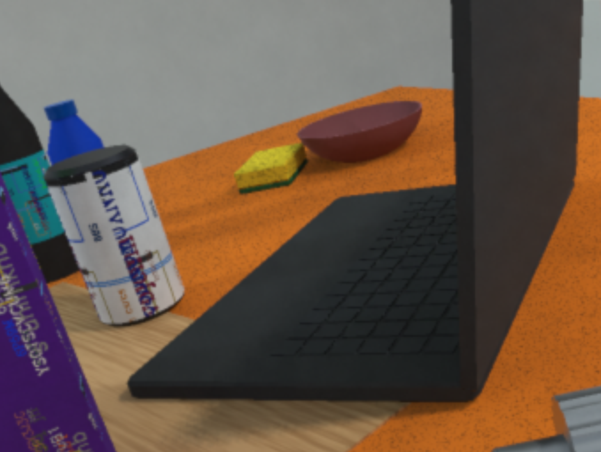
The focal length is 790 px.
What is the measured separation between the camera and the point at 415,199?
2.177 ft

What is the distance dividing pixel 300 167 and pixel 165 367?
478 mm

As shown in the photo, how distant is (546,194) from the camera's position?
505 millimetres

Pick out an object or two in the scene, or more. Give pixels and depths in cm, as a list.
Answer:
- laptop (398, 249): 56.3 cm
- can (116, 234): 57.2 cm

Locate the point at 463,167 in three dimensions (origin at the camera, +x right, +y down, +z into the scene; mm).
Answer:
(69, -25, 329)

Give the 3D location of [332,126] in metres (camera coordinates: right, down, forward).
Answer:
(0.040, -0.121, 0.976)

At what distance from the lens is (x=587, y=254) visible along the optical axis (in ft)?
1.65

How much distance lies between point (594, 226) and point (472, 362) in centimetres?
23.1

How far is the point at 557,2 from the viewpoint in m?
0.48

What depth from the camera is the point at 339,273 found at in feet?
1.80

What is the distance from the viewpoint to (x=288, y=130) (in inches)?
47.33

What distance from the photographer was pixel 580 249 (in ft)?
1.69

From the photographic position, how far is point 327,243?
0.62 m
